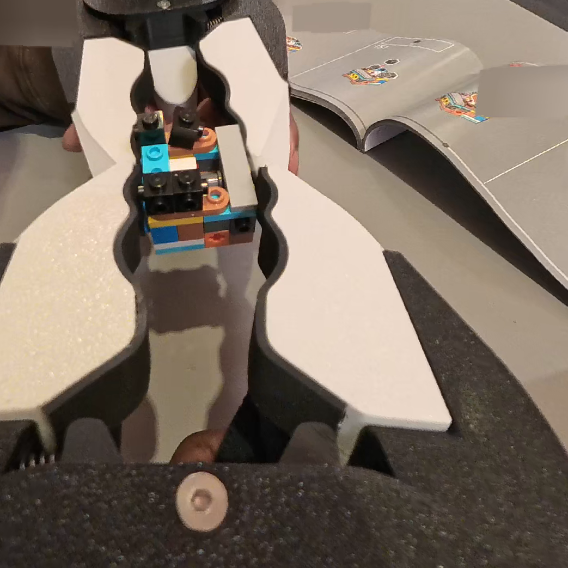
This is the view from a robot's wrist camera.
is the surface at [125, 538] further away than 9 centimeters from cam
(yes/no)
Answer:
No.
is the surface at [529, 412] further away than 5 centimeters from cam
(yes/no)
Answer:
Yes.
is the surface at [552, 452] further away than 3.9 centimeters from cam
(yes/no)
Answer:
Yes.
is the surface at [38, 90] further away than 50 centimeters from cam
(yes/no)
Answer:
No.
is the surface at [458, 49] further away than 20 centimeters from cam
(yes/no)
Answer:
Yes.
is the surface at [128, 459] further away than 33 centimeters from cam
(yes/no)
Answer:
No.
